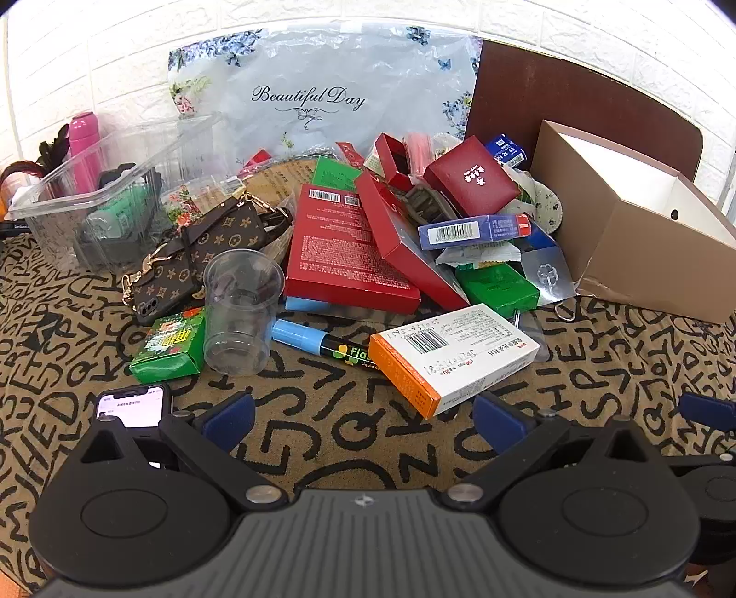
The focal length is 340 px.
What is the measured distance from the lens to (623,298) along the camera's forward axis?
0.972 feet

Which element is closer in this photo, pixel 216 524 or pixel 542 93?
pixel 216 524

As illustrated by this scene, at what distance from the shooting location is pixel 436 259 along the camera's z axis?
275mm

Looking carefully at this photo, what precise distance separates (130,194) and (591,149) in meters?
0.643

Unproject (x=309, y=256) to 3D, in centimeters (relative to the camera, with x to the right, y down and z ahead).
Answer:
(-3.9, -4.1, 24.9)

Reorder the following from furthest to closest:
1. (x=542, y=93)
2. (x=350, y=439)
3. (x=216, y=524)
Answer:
(x=542, y=93) → (x=350, y=439) → (x=216, y=524)

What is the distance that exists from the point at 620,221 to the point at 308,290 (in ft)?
0.915

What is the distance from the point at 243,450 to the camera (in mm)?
194

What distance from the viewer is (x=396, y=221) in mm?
256

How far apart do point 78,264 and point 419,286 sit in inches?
16.00

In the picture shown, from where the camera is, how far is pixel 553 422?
8.5 centimetres

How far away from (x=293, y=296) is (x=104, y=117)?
2.012 feet

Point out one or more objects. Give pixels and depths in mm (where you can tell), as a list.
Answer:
- pink bottle (85, 152)
- open tan cardboard box (644, 239): 239 mm
- blue marker (322, 345): 246 mm
- clear plastic tub (96, 202)
- patterned phone case (198, 257): 267 mm
- clear plastic cup (241, 313)

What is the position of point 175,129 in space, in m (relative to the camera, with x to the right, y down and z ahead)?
(-0.317, -0.309, 0.456)

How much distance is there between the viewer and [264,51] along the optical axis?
37.9cm

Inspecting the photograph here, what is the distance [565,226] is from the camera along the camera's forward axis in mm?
338

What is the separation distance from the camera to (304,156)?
15.20 inches

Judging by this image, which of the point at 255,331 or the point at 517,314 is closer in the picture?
the point at 255,331
